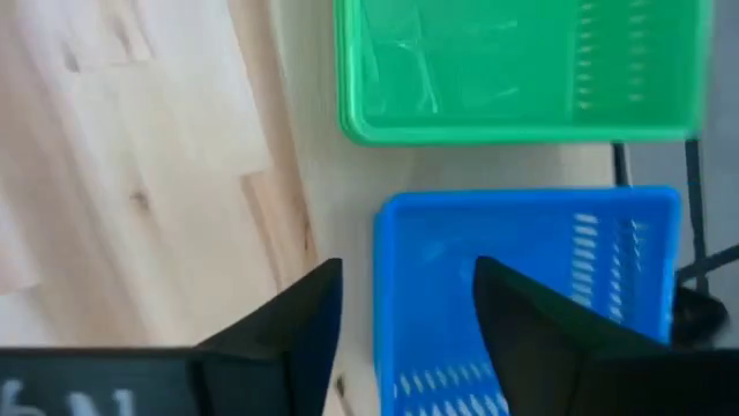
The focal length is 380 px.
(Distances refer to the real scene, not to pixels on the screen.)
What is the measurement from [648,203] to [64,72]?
11.21 inches

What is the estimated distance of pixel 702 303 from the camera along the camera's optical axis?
315 millimetres

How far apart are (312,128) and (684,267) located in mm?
1898

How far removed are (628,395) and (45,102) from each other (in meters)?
0.247

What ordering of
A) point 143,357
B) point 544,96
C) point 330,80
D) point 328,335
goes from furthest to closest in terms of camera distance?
1. point 544,96
2. point 330,80
3. point 328,335
4. point 143,357

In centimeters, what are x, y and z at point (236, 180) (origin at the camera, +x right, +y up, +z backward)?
(-7.6, 1.6, -21.1)

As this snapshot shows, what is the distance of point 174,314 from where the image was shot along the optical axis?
210mm

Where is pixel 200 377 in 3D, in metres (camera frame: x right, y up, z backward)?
(-0.017, -0.016, -0.036)

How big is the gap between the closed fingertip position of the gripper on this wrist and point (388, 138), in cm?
4.4

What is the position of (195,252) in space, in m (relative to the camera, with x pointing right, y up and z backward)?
(-0.098, -0.024, -0.209)

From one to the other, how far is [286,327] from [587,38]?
0.215 meters

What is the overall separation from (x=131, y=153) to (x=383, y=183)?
133 millimetres

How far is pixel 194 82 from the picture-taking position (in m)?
0.200

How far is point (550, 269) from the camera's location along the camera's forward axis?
0.681 feet

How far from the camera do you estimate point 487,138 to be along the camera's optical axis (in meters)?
0.129

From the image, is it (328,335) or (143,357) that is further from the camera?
(328,335)

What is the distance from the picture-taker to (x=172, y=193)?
20.3cm

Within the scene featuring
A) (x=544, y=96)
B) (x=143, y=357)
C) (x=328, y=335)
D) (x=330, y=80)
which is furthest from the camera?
(x=544, y=96)

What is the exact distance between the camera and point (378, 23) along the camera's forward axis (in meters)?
0.188

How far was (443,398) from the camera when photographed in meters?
0.213

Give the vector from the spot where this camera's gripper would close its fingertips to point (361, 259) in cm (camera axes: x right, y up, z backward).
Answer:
(-1.5, -0.7, -8.4)

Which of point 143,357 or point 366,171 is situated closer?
point 143,357

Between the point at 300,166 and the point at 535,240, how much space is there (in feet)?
0.429

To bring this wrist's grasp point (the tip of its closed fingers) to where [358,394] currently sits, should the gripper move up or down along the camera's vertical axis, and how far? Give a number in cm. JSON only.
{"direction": "down", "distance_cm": 8.2}

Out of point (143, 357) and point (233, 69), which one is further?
point (233, 69)

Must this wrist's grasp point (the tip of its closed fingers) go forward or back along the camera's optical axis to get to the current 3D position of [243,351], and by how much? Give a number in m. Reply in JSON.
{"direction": "back", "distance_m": 0.053}

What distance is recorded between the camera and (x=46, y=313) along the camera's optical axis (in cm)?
19.1
